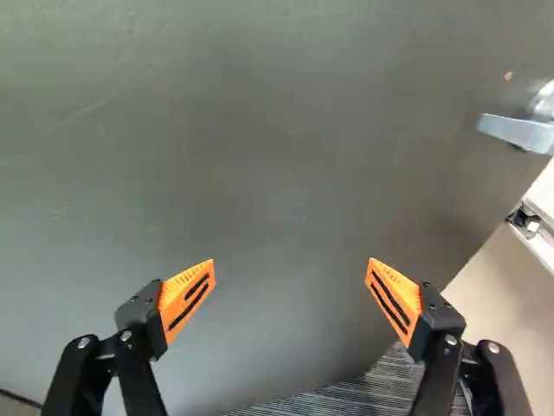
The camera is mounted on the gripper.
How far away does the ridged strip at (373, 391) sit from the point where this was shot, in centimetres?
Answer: Looks like 79.0 cm.
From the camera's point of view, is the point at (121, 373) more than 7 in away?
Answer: No.
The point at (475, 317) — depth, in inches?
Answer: That's 33.1 in.
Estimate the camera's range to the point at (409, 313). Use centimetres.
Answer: That's 12.1 cm.
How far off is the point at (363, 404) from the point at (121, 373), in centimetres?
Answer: Somewhere around 99.5 cm.
